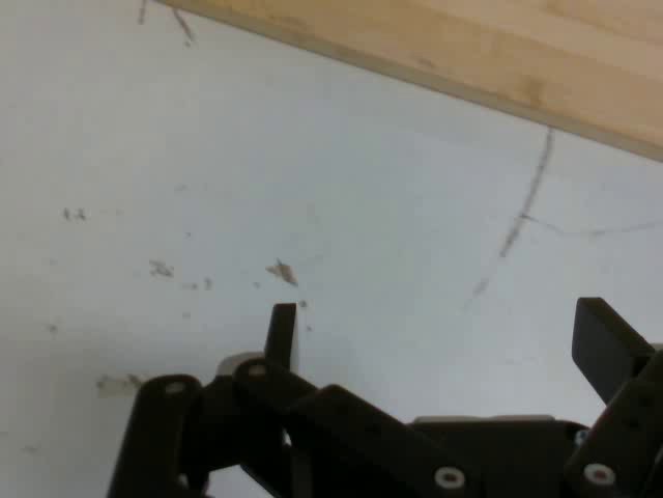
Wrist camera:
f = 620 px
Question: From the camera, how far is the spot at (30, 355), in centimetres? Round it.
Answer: 35 centimetres

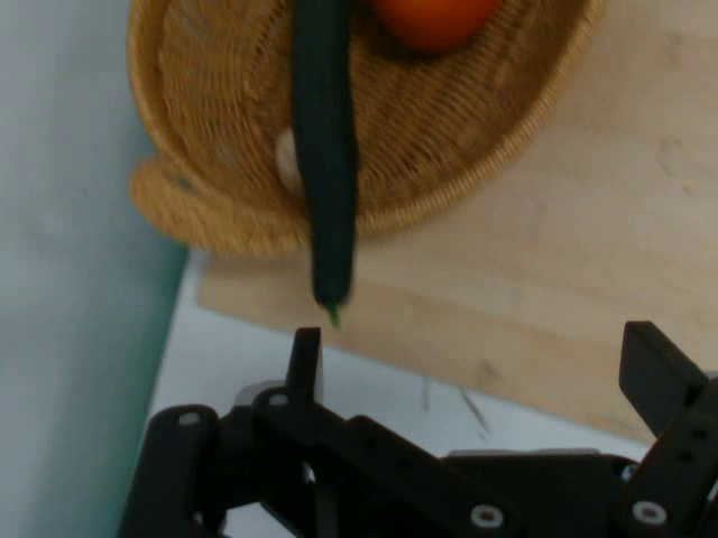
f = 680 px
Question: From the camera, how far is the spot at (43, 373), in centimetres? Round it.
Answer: 58 centimetres

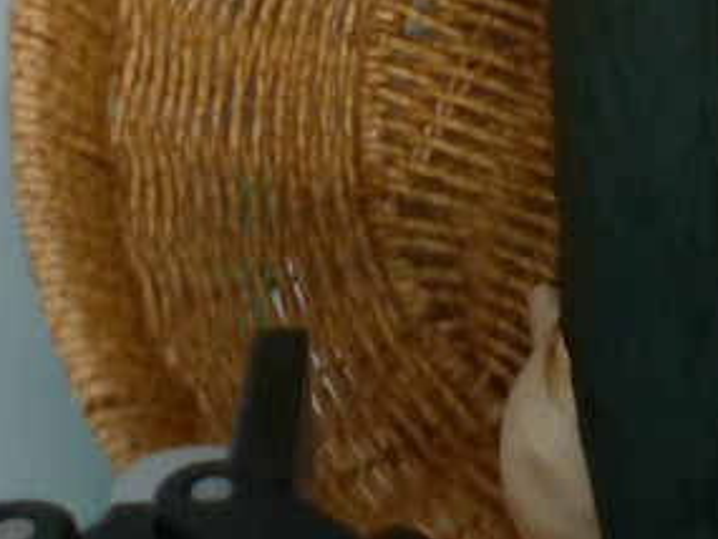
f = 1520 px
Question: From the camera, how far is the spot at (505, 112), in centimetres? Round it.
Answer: 33 centimetres

